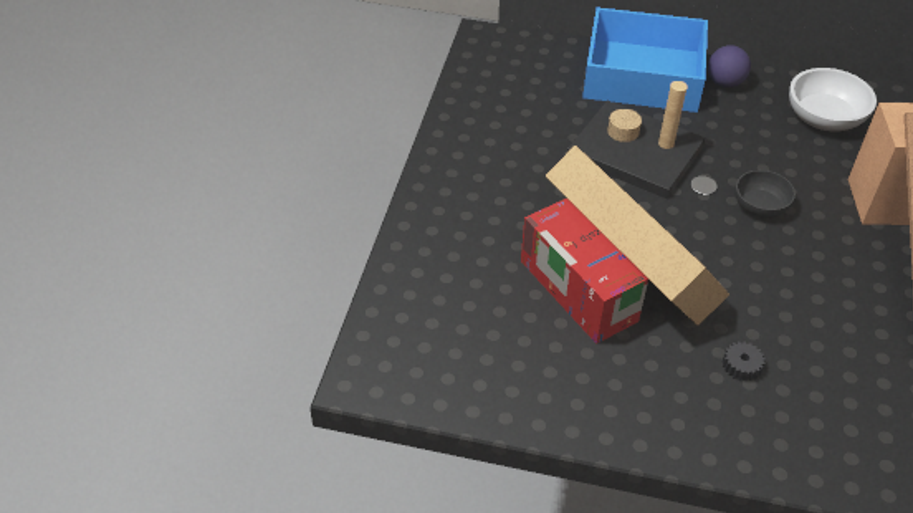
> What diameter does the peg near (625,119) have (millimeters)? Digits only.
31
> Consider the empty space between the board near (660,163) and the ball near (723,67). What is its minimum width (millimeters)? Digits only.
84
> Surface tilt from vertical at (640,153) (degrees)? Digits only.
90
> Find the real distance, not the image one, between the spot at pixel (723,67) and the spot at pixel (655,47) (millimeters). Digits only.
96
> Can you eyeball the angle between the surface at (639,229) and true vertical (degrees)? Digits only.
54
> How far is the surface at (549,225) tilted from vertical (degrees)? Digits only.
90
